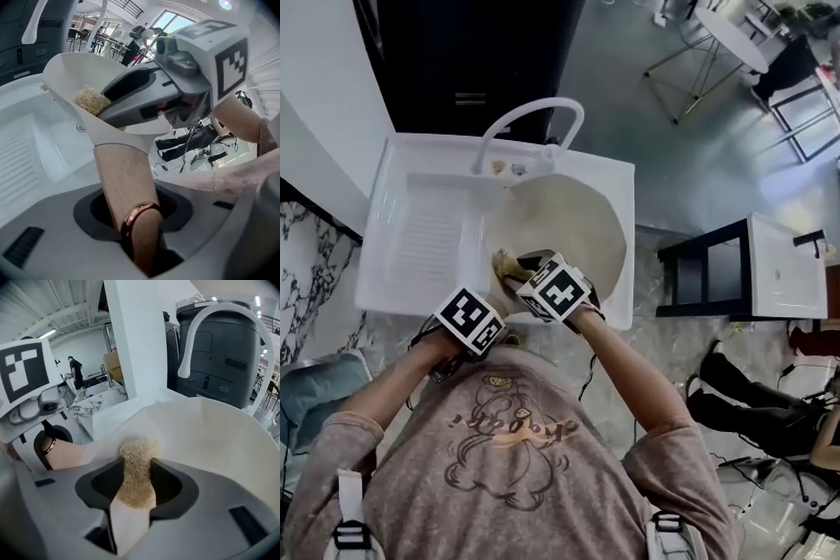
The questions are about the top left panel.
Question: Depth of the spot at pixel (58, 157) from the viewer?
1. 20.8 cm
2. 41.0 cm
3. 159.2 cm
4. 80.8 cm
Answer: 1

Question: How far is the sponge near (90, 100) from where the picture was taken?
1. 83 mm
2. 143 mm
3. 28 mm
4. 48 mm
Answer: 1

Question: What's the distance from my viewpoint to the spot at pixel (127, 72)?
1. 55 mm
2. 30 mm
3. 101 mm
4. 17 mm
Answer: 3

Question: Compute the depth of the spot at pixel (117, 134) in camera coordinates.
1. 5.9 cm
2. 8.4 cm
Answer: 2

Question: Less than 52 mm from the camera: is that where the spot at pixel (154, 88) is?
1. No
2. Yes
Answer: 1

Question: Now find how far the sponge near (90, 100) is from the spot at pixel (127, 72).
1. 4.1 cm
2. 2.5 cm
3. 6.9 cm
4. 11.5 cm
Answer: 3

